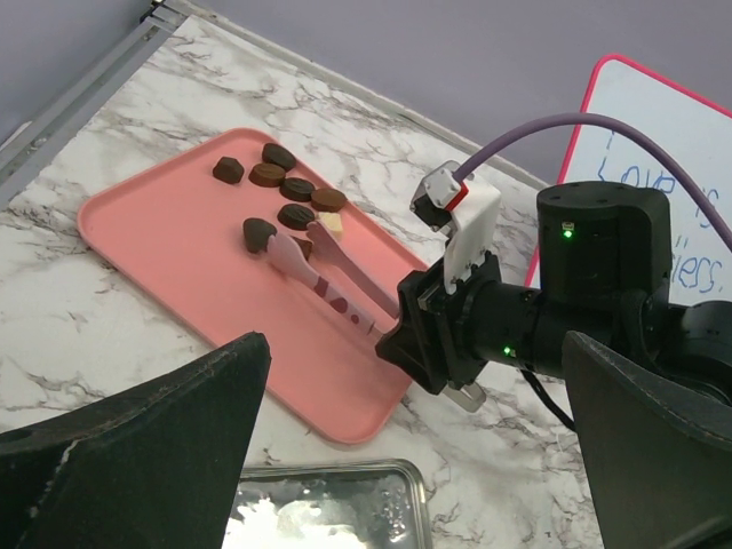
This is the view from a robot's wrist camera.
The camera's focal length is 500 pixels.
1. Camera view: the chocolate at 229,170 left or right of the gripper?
left
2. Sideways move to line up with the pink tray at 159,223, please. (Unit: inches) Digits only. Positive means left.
9.3
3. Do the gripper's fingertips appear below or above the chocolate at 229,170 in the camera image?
below
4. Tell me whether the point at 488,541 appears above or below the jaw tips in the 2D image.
below
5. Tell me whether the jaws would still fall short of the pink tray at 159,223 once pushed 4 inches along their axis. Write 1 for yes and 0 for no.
1
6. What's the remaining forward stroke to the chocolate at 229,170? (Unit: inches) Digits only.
12.2
